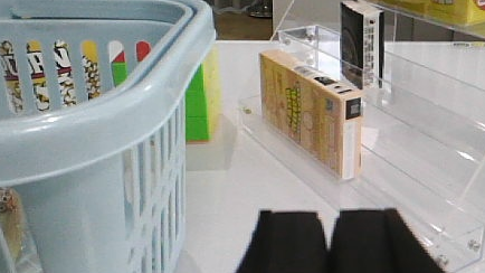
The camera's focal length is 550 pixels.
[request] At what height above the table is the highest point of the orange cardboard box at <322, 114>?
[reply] 8.8 cm
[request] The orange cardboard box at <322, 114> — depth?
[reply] 49.7 cm
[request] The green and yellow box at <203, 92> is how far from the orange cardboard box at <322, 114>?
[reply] 13.6 cm
